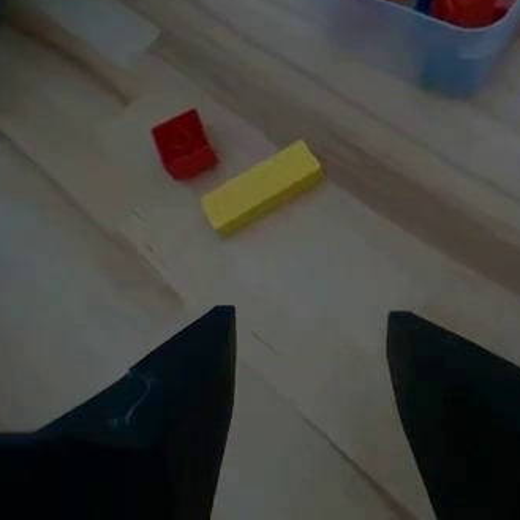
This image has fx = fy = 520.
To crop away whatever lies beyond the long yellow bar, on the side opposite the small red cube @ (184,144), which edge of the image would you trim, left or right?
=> right
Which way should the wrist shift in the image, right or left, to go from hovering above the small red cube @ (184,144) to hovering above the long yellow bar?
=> right
